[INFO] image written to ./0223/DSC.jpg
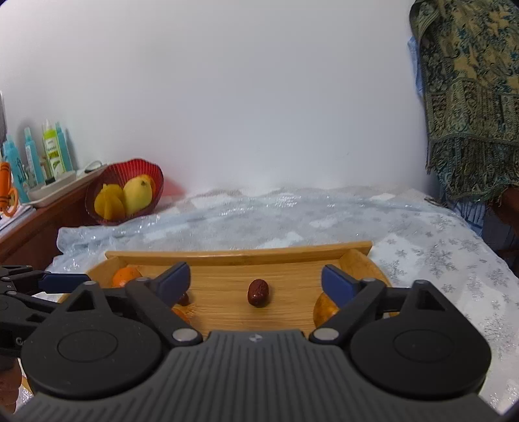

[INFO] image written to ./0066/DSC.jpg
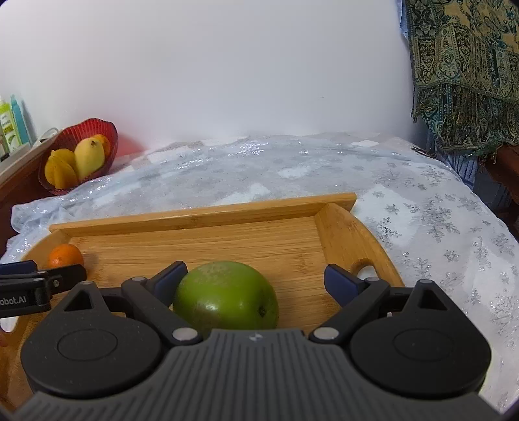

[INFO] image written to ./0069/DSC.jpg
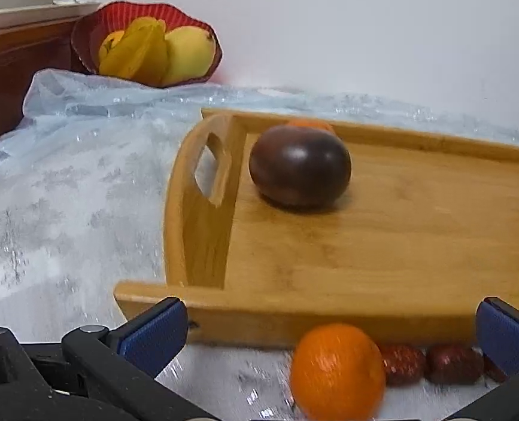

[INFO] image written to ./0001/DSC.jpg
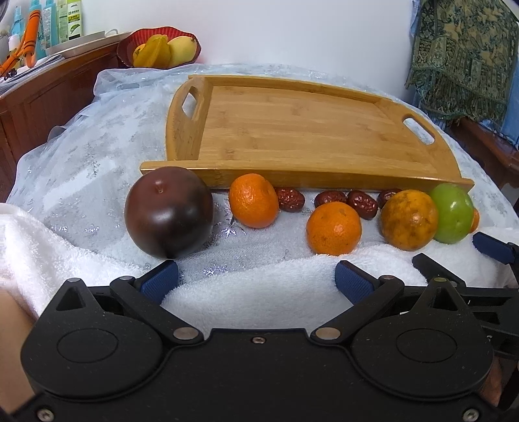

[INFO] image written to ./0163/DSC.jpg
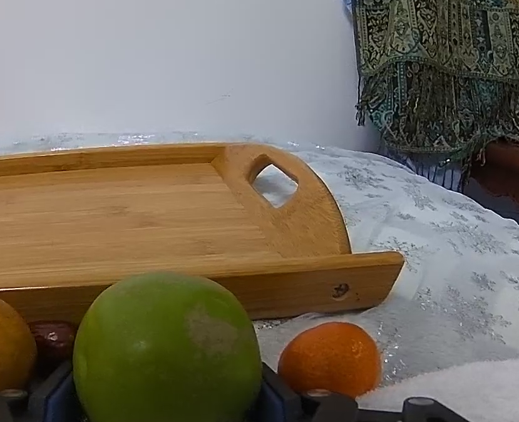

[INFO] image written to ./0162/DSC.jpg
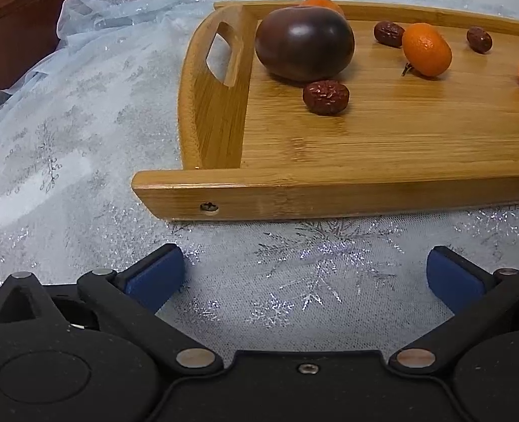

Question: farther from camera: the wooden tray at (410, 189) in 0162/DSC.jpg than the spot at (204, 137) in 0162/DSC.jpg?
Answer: Nope

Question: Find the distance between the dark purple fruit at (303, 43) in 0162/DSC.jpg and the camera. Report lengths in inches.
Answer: 8.0 inches

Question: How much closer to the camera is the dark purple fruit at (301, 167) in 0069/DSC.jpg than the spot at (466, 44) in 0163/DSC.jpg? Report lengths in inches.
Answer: 17.8 inches

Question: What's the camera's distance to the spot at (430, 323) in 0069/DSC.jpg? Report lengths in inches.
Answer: 6.8 inches

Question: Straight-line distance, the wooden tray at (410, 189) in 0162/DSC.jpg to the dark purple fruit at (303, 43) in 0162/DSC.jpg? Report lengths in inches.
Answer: 4.4 inches

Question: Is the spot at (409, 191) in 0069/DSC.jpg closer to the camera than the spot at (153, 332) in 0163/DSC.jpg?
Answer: Nope

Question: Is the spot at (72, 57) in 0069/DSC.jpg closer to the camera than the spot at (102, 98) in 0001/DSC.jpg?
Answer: Nope

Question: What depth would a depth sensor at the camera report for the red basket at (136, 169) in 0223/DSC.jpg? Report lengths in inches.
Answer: 23.0 inches

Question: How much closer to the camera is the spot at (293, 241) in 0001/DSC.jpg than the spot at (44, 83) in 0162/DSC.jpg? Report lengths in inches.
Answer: 5.0 inches

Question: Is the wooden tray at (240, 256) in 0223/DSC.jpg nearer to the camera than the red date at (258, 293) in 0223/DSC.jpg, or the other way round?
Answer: The red date

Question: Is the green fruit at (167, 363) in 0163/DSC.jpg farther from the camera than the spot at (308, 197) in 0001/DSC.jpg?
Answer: Nope

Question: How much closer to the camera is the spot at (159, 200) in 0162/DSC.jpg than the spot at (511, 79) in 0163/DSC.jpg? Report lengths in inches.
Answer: 22.1 inches

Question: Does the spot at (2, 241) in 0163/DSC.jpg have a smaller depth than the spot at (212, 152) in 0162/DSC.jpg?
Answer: Nope

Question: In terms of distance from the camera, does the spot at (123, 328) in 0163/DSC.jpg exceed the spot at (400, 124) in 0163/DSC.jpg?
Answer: Nope

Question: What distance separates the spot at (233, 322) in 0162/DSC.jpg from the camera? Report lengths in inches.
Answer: 5.4 inches

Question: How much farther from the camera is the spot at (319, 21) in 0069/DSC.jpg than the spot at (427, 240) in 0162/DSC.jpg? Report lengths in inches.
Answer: 20.7 inches

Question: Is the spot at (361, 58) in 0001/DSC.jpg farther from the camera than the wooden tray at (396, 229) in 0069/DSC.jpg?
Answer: Yep

